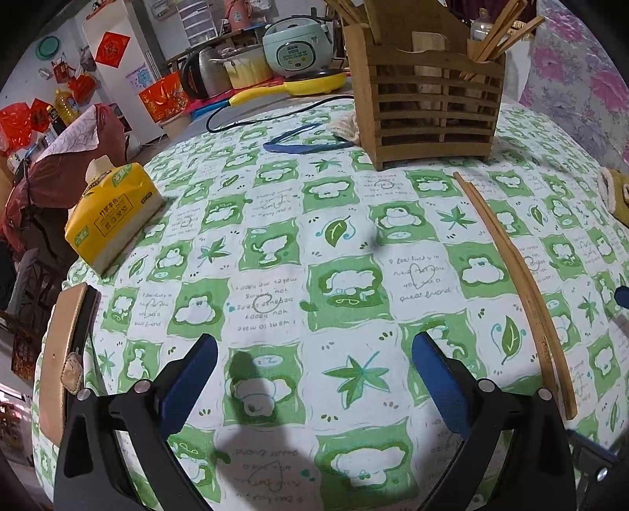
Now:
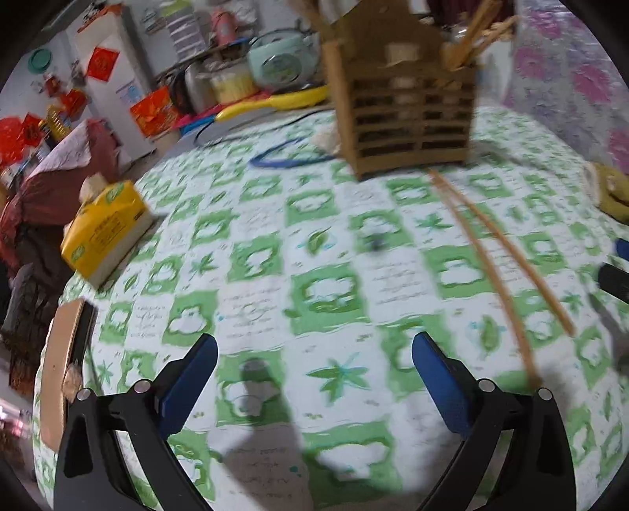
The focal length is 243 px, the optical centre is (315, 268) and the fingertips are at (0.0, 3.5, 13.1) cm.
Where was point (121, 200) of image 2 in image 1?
[128, 182]
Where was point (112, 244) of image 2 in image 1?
[117, 227]
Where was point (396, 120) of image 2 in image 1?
[420, 110]
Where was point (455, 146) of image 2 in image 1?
[478, 141]
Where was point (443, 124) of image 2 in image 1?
[467, 117]
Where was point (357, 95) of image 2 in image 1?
[381, 81]
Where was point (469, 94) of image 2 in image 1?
[495, 88]
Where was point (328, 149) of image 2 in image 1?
[346, 136]
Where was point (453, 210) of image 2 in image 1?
[475, 206]
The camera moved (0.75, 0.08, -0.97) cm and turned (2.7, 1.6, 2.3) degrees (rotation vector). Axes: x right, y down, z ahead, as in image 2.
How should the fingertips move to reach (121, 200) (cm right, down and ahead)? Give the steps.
Same point in image 1: (128, 182)
Lens distortion: too large to triangulate
Depth by eye: about 19.7 cm
Right of the camera: about -21.6 cm
Down from the camera: about -7.5 cm
From the fingertips = (right, down, depth) - fingertips = (-21.6, -7.5, 19.7) - (0.0, 3.5, 13.1) = (-21.6, -11.0, 6.6) cm
Between the fingers? no
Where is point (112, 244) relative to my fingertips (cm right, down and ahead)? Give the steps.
Same point in image 1: (117, 227)
Lens distortion: too large to triangulate
Depth by eye: about 19.3 cm
Right of the camera: about -22.1 cm
Down from the camera: about -2.5 cm
From the fingertips = (right, down, depth) - fingertips = (-22.1, -2.5, 19.3) - (0.0, 3.5, 13.1) = (-22.1, -6.0, 6.2) cm
Between the fingers? no
